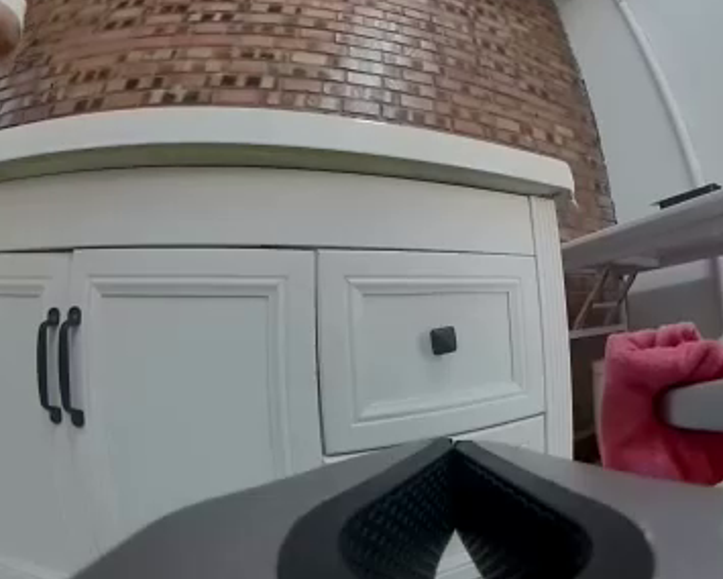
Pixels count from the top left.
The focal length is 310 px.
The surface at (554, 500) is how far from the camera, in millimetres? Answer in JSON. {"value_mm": 55}
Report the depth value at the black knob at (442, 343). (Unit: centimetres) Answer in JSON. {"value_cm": 33.6}
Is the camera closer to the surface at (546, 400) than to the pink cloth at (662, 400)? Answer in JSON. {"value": false}
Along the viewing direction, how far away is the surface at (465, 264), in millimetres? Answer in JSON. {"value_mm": 367}
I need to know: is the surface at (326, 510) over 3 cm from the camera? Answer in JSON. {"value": true}
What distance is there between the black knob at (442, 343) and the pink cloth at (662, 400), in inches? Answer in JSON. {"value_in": 9.3}
